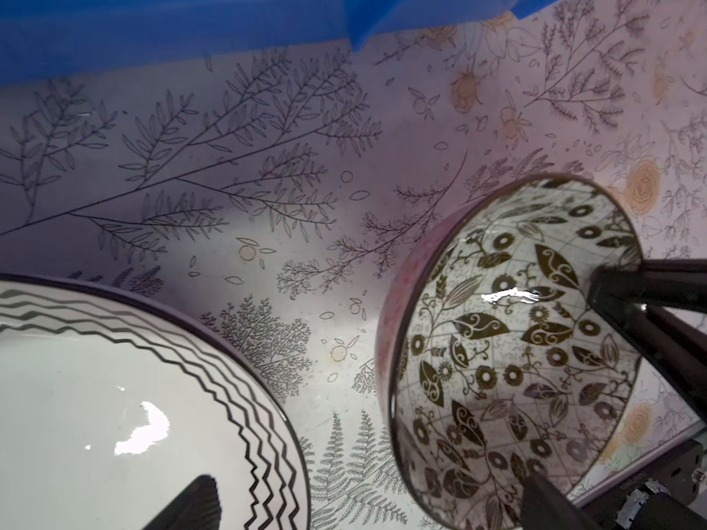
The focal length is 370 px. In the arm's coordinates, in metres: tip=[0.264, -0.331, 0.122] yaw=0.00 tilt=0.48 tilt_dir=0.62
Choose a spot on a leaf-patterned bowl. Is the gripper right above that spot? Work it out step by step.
Leaf-patterned bowl: at (503, 351)
Going straight down, the gripper lands at: (285, 349)
Offset right in the image ≈ 0.093 m
Offset up in the image ≈ 0.005 m
Image right, in the arm's axes = (cos(yaw), sin(yaw)) = (cos(0.00), sin(0.00)) = (1.000, 0.000)
Image up, in the arm's axes = (-sin(yaw), cos(yaw)) = (0.000, 1.000)
Move = offset right × image right + offset up × image up = 0.093 × (1.000, 0.000) + 0.005 × (0.000, 1.000) = (0.093, 0.005) m
Target = tip + move = (0.264, -0.331) + (0.093, 0.005) = (0.357, -0.326) m
Length of the move = √(0.093² + 0.005²) = 0.093 m
Lined up (within 0.02 m)? 0.093 ≥ 0.02, so no
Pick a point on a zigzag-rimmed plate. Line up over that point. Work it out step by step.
Zigzag-rimmed plate: at (51, 430)
Going straight down, the gripper lands at: (285, 349)
Offset right in the image ≈ -0.099 m
Offset up in the image ≈ -0.016 m
Image right, in the arm's axes = (cos(yaw), sin(yaw)) = (cos(0.00), sin(0.00)) = (1.000, 0.000)
Image up, in the arm's axes = (-sin(yaw), cos(yaw)) = (0.000, 1.000)
Move = offset right × image right + offset up × image up = -0.099 × (1.000, 0.000) + (-0.016) × (0.000, 1.000) = (-0.099, -0.016) m
Target = tip + move = (0.264, -0.331) + (-0.099, -0.016) = (0.165, -0.347) m
Length of the move = √((-0.099)² + (-0.016)²) = 0.100 m
Lined up to begin with (within 0.02 m)? 0.100 ≥ 0.02, so no
